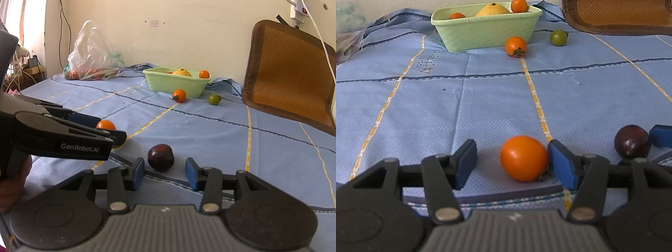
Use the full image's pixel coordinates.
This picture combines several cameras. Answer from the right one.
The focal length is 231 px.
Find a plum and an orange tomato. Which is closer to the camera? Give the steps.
Plum: pixel (632, 141), depth ≈ 14.6 cm
Orange tomato: pixel (515, 46), depth ≈ 29.8 cm
Depths: 14.6 < 29.8
Closer: plum
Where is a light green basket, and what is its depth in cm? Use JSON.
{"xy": [489, 29], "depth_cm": 31.6}
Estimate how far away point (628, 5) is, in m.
0.512
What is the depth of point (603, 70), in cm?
27.5
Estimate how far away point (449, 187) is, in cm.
7.5
